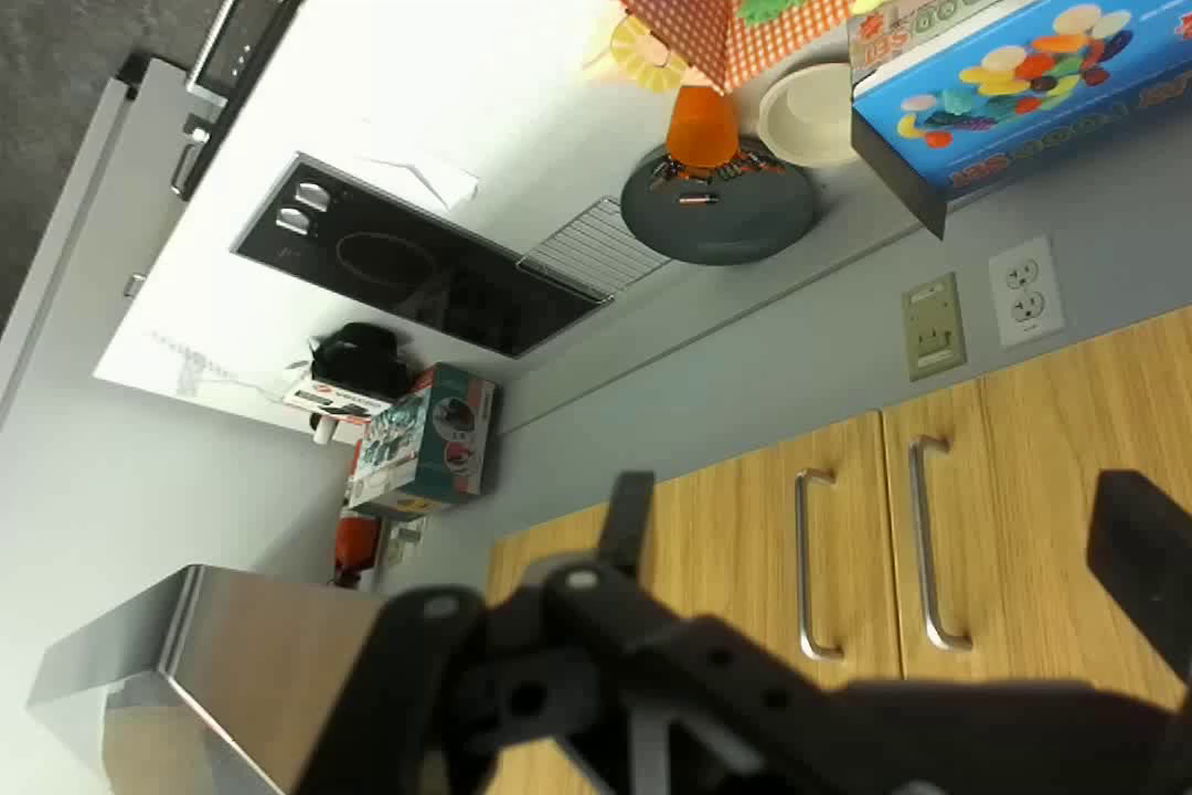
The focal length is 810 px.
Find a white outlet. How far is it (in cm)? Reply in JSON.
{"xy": [1022, 268], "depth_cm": 85.6}
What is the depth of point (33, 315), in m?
1.675
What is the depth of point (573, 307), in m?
1.364
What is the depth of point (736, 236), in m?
1.123
